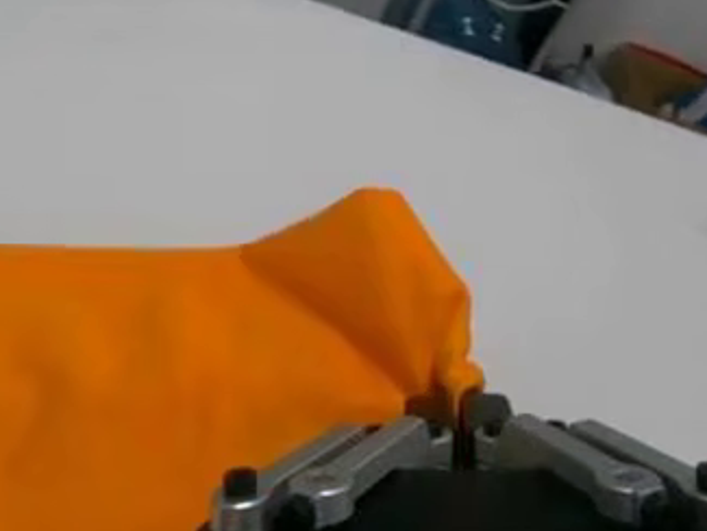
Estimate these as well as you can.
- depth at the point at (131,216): 34.7 cm.
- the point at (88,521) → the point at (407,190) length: 25.7 cm.
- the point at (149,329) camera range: 28.6 cm.
